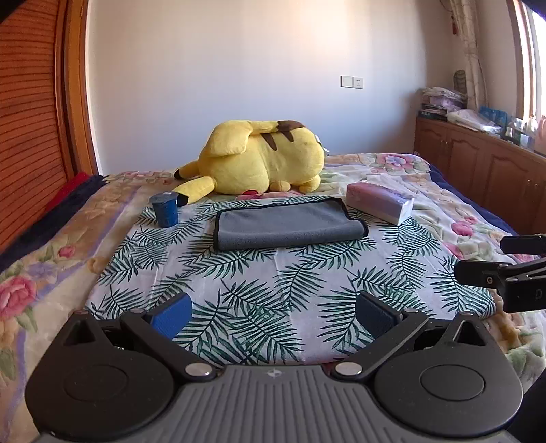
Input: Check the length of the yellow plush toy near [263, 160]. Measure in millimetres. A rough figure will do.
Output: 383 mm
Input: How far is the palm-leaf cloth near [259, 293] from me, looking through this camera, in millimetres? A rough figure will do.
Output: 363 mm
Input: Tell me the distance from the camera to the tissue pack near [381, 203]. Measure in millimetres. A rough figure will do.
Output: 553 mm
